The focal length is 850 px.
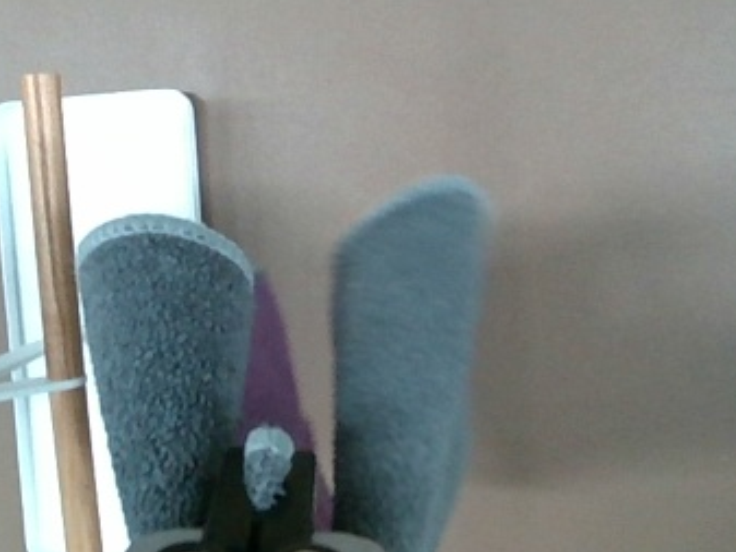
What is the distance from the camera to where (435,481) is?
8.72 inches

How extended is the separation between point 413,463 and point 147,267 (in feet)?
0.266

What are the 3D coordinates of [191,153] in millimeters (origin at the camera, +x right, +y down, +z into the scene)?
(-86, -59, 403)

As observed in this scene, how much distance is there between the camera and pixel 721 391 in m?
0.395

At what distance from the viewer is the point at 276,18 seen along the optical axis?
394 millimetres

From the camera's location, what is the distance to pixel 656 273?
15.37 inches

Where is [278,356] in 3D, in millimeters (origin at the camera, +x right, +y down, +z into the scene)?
(-22, 20, 211)

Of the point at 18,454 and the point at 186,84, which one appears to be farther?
the point at 18,454

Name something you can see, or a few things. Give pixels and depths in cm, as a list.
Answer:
- small dark grey soft towel [167, 345]: 18.8 cm

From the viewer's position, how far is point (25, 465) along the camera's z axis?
0.439 m

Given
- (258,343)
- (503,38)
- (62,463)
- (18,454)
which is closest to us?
(258,343)

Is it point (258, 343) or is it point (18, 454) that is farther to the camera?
point (18, 454)

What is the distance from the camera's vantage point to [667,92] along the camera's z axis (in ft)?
1.241

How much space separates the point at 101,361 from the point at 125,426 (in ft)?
0.105

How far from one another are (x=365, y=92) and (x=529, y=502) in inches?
8.22

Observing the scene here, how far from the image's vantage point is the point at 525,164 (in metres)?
0.390

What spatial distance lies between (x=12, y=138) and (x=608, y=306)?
301mm

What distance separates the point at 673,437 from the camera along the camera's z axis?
400 millimetres
